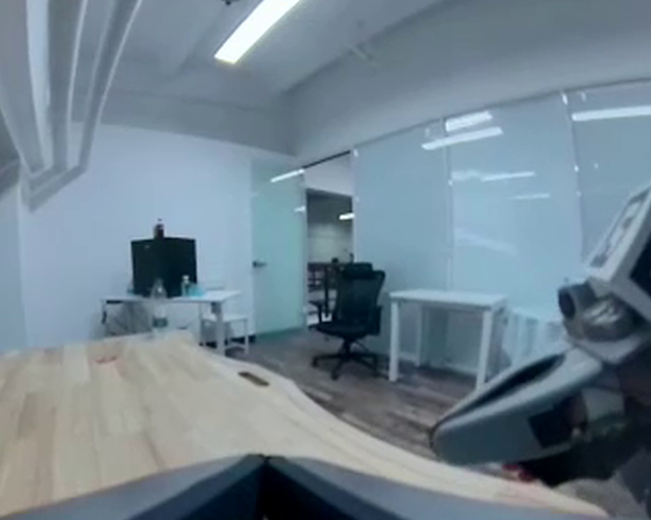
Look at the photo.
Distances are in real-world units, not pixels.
Between the point at x=48, y=457 and the point at x=342, y=254, the distance is 4.39 m.
The range from the camera to the point at x=175, y=430 is 0.42 m.
From the viewpoint of this photo, the point at x=336, y=123 is 3.98 m away.
The point at x=432, y=232 and the point at x=314, y=279 are 2.08 m apart.
Looking at the point at x=342, y=254 and the point at x=48, y=457, the one further back is the point at x=342, y=254.
Taking depth into account, the point at x=19, y=201 and the point at x=175, y=430 are 2.06 m apart.
The range from the camera to the point at x=314, y=279 is 4.73 m.
Looking through the camera, the point at x=432, y=232 is about 3.18 m away.
